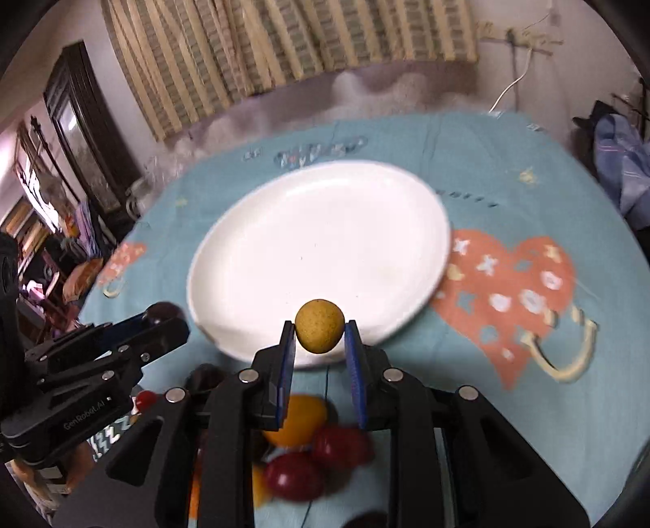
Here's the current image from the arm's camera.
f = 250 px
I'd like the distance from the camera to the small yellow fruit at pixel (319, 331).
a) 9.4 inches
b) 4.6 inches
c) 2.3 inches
b)

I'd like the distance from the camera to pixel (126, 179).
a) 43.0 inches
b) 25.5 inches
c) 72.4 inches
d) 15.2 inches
a)

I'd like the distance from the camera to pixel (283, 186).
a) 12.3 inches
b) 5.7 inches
a)

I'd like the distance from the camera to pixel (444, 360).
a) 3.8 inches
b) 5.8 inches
b)

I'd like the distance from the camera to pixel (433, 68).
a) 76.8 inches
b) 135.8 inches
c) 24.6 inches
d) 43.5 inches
c)

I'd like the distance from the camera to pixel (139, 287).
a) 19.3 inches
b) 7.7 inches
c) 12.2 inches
c)

